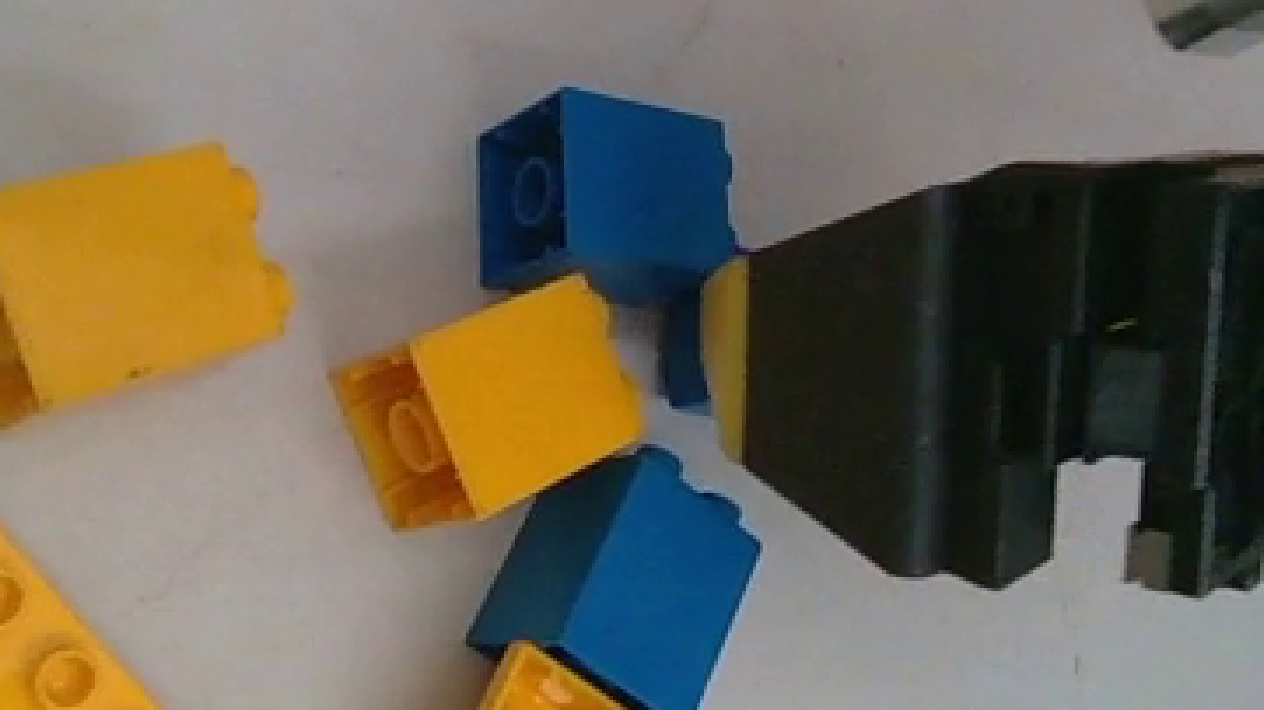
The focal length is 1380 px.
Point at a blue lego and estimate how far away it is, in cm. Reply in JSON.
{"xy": [624, 575], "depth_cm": 23.9}
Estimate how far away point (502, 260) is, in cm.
26.8
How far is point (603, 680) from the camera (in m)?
0.237
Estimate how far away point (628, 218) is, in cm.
25.5
